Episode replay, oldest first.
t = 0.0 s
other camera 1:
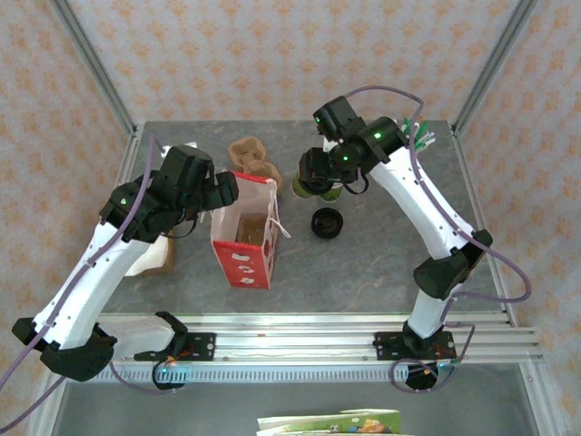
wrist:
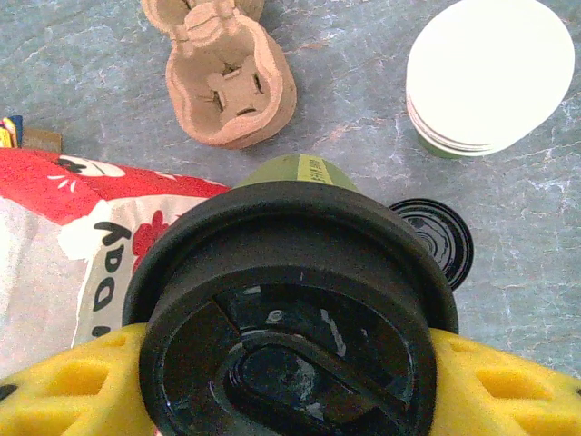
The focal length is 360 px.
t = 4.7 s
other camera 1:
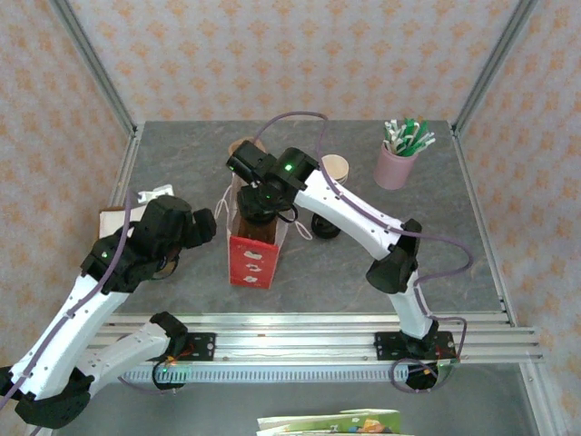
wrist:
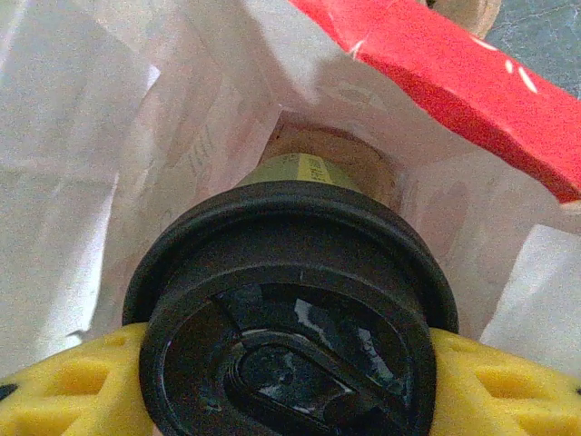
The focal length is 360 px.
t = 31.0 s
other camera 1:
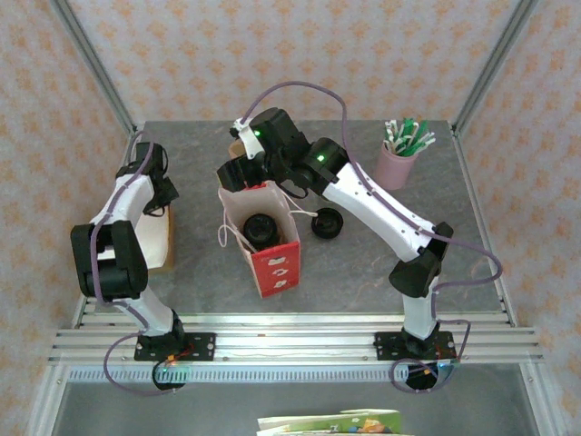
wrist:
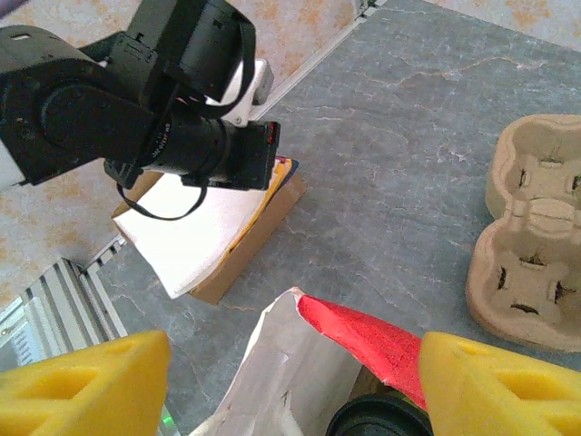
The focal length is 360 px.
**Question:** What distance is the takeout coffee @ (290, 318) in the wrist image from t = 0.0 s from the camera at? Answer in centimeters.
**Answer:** 8.1 centimeters.

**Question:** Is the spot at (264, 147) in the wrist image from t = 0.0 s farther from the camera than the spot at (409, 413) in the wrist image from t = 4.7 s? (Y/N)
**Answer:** Y.

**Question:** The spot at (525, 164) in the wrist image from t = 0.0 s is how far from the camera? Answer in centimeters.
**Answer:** 32.6 centimeters.

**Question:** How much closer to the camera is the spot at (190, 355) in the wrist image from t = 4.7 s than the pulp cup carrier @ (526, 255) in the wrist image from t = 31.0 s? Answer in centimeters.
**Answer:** 25.5 centimeters.

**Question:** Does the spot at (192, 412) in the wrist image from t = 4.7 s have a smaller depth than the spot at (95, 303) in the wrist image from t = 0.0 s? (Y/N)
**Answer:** Y.

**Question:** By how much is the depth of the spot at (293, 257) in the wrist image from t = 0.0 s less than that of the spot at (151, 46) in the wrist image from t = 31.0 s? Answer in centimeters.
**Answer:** 14.2 centimeters.

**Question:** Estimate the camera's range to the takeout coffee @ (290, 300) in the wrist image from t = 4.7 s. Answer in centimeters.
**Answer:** 7.7 centimeters.

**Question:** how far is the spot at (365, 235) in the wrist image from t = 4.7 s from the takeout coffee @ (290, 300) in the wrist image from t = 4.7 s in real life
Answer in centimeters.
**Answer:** 2.3 centimeters.

